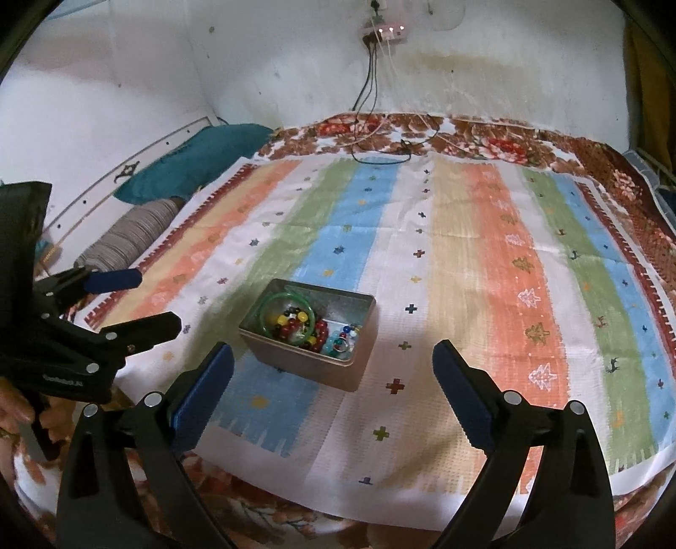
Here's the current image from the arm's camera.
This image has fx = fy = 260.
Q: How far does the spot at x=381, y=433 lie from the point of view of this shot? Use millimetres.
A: 226 mm
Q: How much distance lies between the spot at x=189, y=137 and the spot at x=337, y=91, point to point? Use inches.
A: 29.7 in
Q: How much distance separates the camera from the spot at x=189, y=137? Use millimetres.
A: 1013 mm
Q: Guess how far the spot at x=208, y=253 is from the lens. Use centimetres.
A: 53.1 cm
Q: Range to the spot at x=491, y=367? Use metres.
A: 0.259 m
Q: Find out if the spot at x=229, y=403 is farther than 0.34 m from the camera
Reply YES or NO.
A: NO
